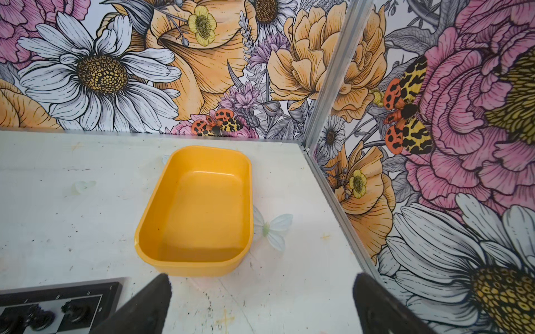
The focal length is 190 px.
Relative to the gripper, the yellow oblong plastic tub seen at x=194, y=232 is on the left.
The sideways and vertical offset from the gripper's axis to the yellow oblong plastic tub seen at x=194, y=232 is 11.9 cm left and 14.8 cm down.
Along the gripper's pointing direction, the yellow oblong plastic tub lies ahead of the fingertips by 19.8 cm.
